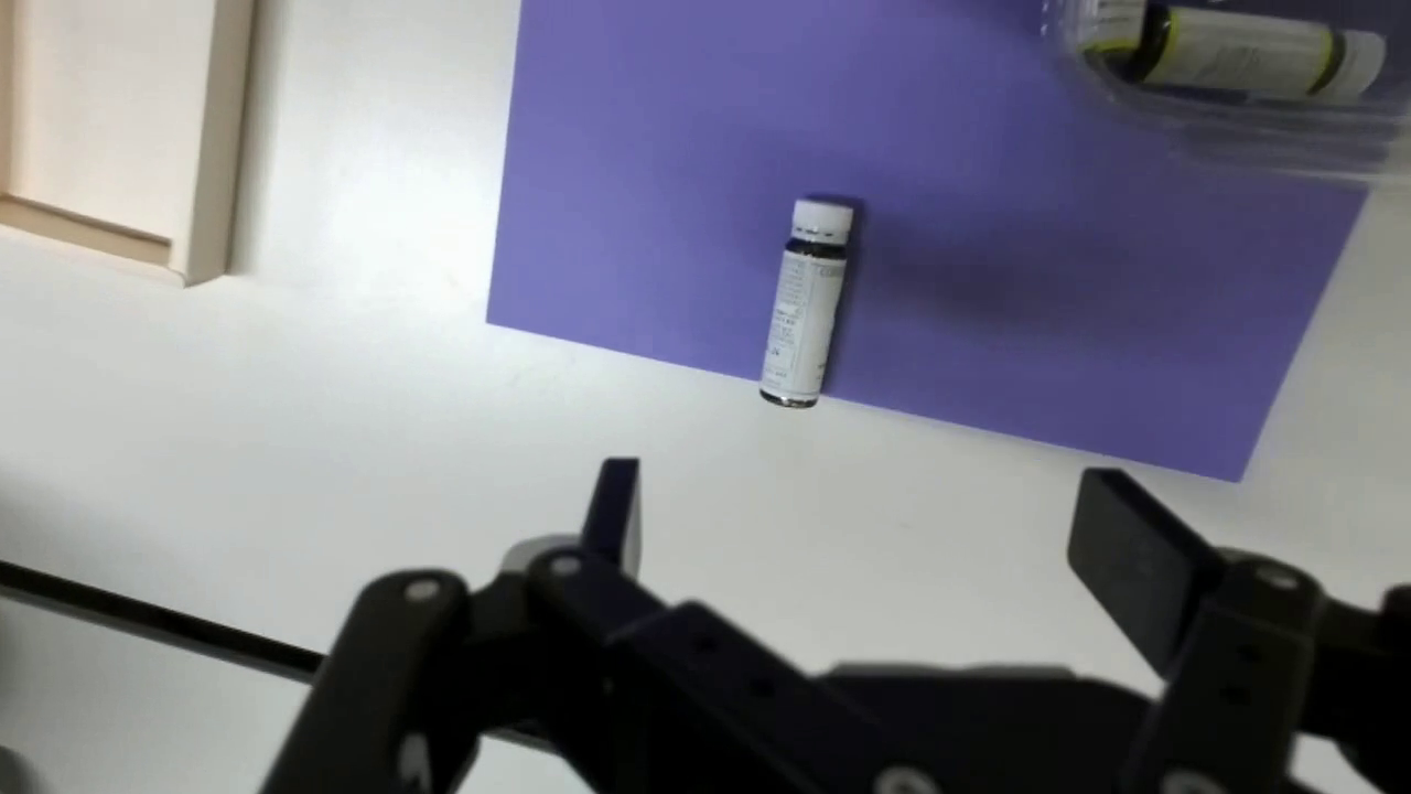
For a 0.4 inches opening, is the small white-labelled bottle narrow enough? (yes/no)
no

Could you tell me how long the small white-labelled bottle is in the real world?
3.2 inches

